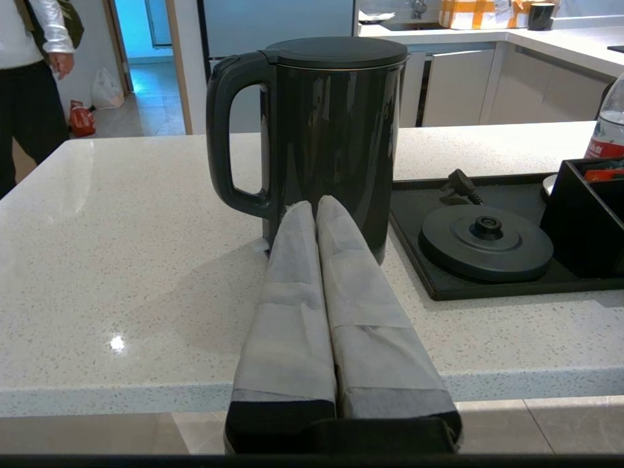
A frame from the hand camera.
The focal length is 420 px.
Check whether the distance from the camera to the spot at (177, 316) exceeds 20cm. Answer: Yep.
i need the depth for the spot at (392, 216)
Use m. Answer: About 0.583m.
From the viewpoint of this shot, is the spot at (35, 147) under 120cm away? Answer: Nope.
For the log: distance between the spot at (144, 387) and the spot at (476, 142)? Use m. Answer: About 0.720m.
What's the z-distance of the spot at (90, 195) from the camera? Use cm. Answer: About 61.7cm.
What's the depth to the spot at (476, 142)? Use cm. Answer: About 82.3cm.
